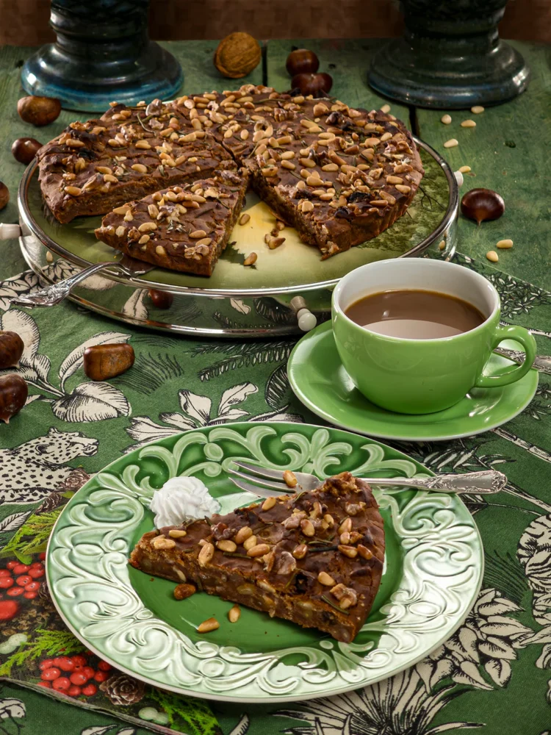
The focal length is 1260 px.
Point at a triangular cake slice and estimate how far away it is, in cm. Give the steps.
Position in the image: (284, 556)
Edges: (132, 556), (383, 556)
Size in pixels = 383 - 132 = 251 px
True size ~ 12.7 cm
Distance = focal length * true size / size in pixels = 1260 * 12.7 / 251 = 63.8 cm
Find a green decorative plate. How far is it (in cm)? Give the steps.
Position in the image: (258, 640)
Edges: (49, 572), (481, 572)
Size in pixels = 481 - 49 = 432 px
True size ~ 21.6 cm
Distance = focal length * true size / size in pixels = 1260 * 21.6 / 432 = 63.0 cm
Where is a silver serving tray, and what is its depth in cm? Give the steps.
Position in the image: (209, 300)
Edges: (47, 281), (451, 256)
Size in pixels = sqrt((451 - 47)**2 + (281 - 256)**2) = 405 px
True size ~ 27.1 cm
Distance = focal length * true size / size in pixels = 1260 * 27.1 / 405 = 84.3 cm
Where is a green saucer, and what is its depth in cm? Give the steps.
Position in the image: (382, 423)
Edges: (289, 381), (516, 414)
Size in pixels = sqrt((516 - 289)**2 + (414 - 381)**2) = 229 px
True size ~ 13.6 cm
Distance = focal length * true size / size in pixels = 1260 * 13.6 / 229 = 74.8 cm
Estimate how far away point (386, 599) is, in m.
0.628
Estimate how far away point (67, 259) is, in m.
0.870
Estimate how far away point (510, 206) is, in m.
1.021
